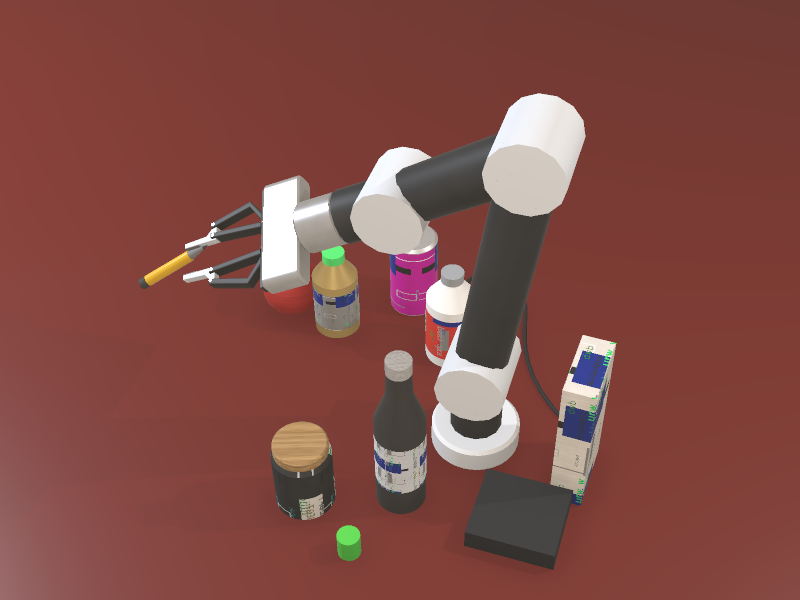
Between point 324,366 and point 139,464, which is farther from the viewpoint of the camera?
point 324,366

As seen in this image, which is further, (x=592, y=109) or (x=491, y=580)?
(x=592, y=109)

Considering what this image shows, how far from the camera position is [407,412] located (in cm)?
121.2

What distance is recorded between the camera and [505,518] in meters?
1.276

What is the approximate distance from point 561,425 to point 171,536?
1.544 ft

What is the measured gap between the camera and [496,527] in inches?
49.88

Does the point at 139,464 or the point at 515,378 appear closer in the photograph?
the point at 139,464

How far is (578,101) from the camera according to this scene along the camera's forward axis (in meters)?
1.957

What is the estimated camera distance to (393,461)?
4.104 ft

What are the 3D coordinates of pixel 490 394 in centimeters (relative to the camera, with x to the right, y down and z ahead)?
(10.3, 10.8, 127.1)

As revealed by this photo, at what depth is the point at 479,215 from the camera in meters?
1.727

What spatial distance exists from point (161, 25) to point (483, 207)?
2.736 ft

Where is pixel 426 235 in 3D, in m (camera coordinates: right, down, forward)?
(0.036, -0.087, 1.502)

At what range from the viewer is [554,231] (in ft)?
5.564

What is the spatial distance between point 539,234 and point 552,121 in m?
0.124

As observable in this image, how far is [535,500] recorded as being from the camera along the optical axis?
1.294 metres

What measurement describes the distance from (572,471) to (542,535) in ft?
0.271
